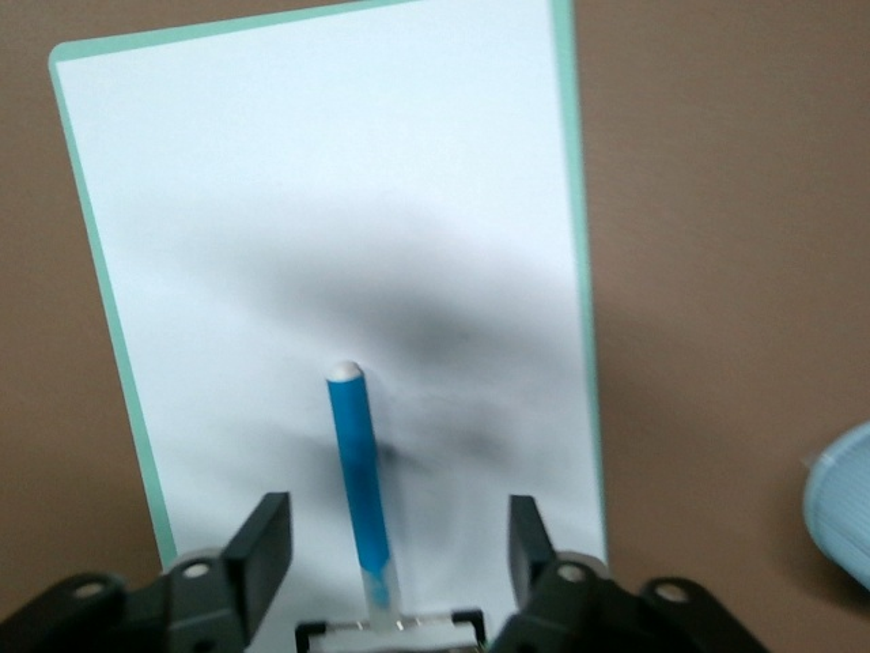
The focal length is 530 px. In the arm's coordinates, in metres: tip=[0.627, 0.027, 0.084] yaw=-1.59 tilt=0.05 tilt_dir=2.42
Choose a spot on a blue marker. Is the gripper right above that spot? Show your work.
Blue marker: at (358, 452)
Going straight down, the gripper lands at: (419, 428)
Error right in the image ≈ -0.028 m
Error up in the image ≈ -0.007 m
Image right, in the arm's axes = (cos(yaw), sin(yaw)) = (cos(-1.59), sin(-1.59)) = (-0.019, -1.000)
Image up, in the arm's axes = (-sin(yaw), cos(yaw)) = (1.000, -0.019)
Move = error right · image right + error up · image up = -0.028 · (-0.019, -1.000) + (-0.007) · (1.000, -0.019) = (-0.006, 0.028) m
Target = tip + move = (0.627, 0.027) + (-0.006, 0.028) = (0.621, 0.055) m
Length of the move = √((-0.006)² + 0.028²) = 0.029 m
Lined up (within 0.02 m)? 0.029 ≥ 0.02, so no
